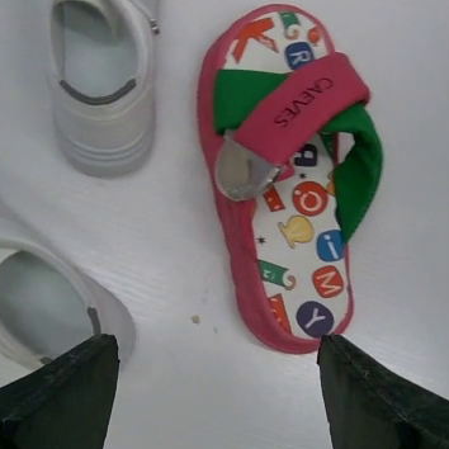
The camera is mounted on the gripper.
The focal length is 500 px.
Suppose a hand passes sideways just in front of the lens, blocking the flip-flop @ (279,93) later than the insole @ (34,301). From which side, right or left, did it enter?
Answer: left
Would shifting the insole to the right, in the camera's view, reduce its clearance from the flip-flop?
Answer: yes
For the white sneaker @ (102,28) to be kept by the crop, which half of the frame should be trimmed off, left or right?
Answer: right
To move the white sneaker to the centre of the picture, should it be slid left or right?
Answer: right
